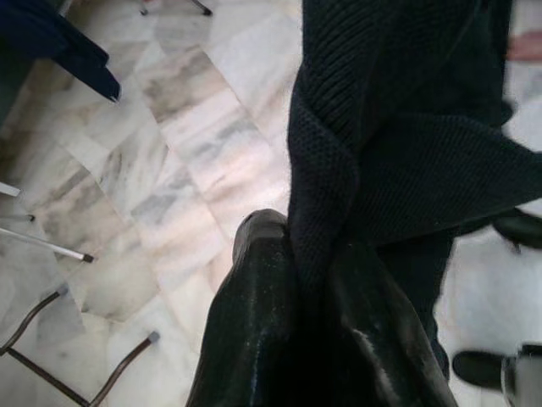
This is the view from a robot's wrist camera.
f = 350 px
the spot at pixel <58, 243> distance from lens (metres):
1.239
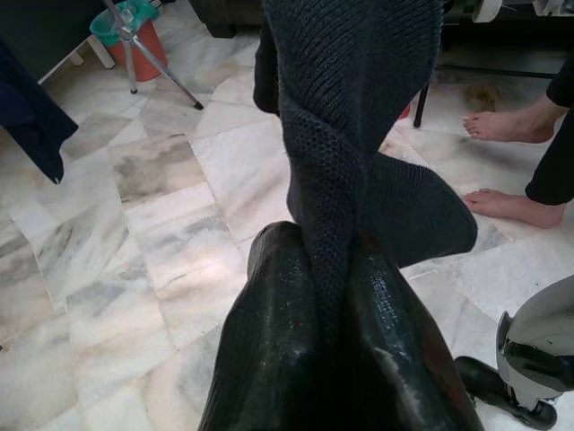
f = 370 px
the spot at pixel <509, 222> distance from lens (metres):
0.950
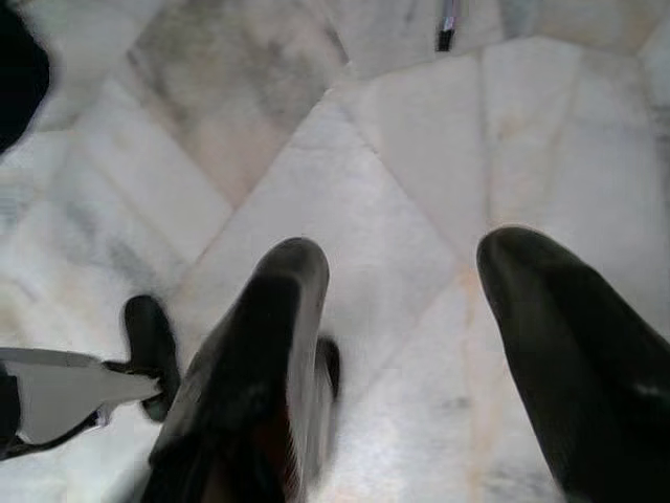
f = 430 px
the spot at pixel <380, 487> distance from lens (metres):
0.608
